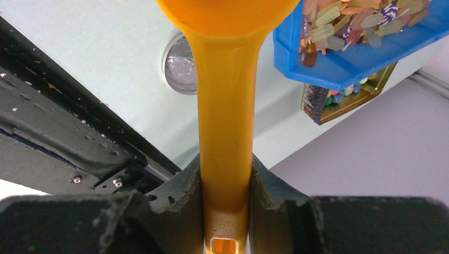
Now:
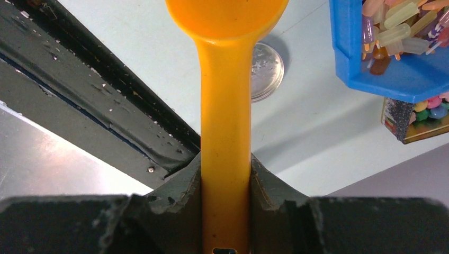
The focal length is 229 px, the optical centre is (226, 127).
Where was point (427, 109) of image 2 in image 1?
[331, 95]
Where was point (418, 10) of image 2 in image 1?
[339, 14]
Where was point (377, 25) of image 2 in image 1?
[310, 23]
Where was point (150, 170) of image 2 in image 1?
[76, 180]
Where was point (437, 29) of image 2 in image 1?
[348, 31]
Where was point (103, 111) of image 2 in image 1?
[2, 112]
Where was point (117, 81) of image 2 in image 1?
[25, 71]
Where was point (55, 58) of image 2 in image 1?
out of view
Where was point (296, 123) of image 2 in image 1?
hidden
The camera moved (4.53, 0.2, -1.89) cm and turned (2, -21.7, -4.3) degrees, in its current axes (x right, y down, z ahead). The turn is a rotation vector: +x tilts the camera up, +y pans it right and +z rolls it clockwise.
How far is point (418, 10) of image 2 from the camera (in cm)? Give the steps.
Match in image 1: (339, 14)
Lens distortion: small
With the camera's turn undone = (339, 14) rotated by (-2, 21.7, 4.3) degrees = (488, 2)
Disparity in x = 488 - 418 = 70 px
Pixels from centre = 488 - 226 = 262 px
Depth = (focal length × move right - pixels from centre × move ahead) / disparity = (229 × 4.53 - 262 × (-1.89)) / 70 = (1037.37 - (-495.18)) / 70 = 1532.55 / 70 = 21.9 cm
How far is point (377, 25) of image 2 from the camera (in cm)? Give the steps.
Match in image 1: (310, 23)
Lens distortion: small
With the camera's turn undone = (310, 23) rotated by (-2, 21.7, 4.3) degrees = (439, 18)
Disparity in x = 439 - 377 = 62 px
Pixels from centre = 439 - 226 = 213 px
Depth = (focal length × move right - pixels from centre × move ahead) / disparity = (229 × 4.53 - 213 × (-1.89)) / 62 = (1037.37 - (-402.57)) / 62 = 1439.94 / 62 = 23.2 cm
